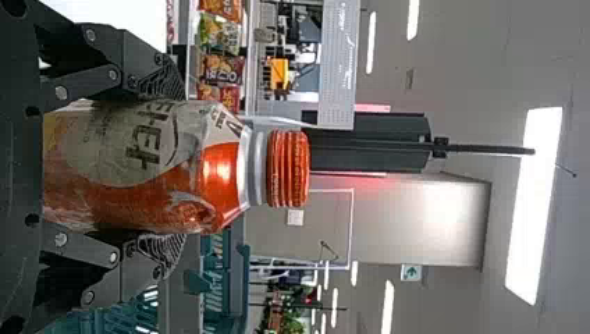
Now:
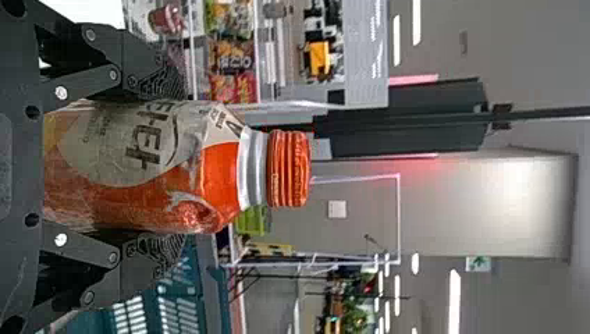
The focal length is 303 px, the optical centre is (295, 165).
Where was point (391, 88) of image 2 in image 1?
[356, 114]
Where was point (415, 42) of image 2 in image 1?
[368, 71]
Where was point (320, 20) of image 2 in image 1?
[282, 37]
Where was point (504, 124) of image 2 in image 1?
[441, 154]
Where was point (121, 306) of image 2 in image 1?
hidden
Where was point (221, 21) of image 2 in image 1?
[214, 37]
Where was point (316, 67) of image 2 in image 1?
[275, 82]
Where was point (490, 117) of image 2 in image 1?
[432, 147]
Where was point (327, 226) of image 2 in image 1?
[286, 232]
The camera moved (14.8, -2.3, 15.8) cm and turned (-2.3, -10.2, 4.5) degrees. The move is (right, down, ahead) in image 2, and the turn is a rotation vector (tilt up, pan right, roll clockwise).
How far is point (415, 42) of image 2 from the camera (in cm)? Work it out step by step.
In image 1: (368, 71)
Lens distortion: small
Without the rotation = (368, 71) rotated by (2.3, 10.2, -4.5) degrees = (421, 43)
Parallax in x = 421 - 415 = 6 px, too small to triangulate
Estimated depth ≈ 577.1 cm
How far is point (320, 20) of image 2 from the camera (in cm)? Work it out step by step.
In image 1: (282, 37)
Lens distortion: small
Without the rotation = (282, 37) rotated by (2.3, 10.2, -4.5) degrees = (326, 21)
Parallax in x = 326 - 320 = 6 px, too small to triangulate
Estimated depth ≈ 844.8 cm
